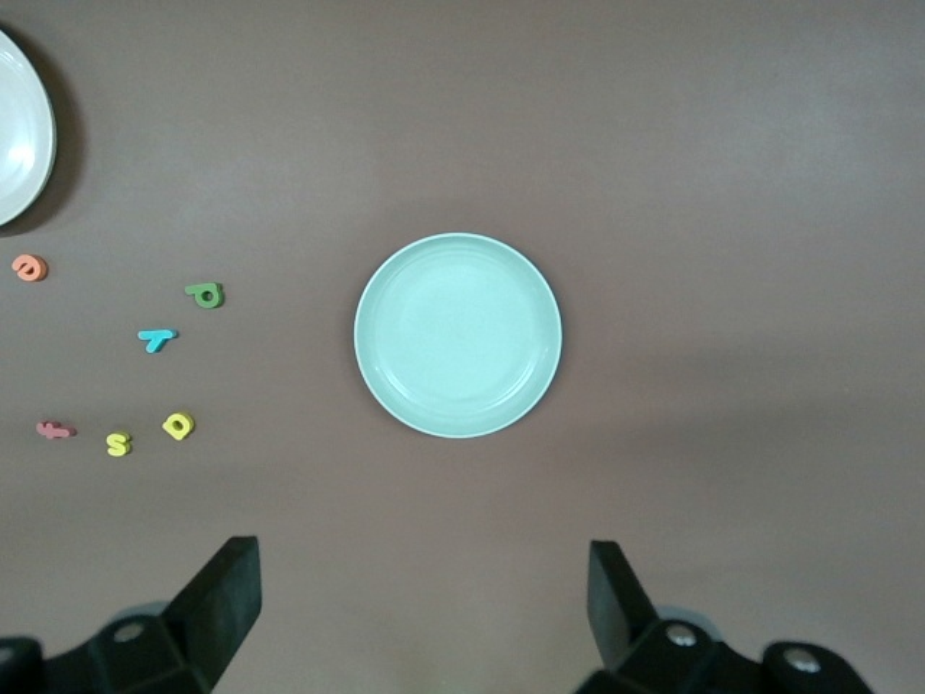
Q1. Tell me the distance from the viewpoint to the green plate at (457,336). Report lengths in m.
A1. 0.555 metres

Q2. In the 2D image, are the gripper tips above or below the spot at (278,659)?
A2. above

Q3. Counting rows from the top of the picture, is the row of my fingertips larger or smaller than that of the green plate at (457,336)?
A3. larger

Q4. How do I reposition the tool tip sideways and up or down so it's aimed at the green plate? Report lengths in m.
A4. right 0.006 metres, then up 0.027 metres

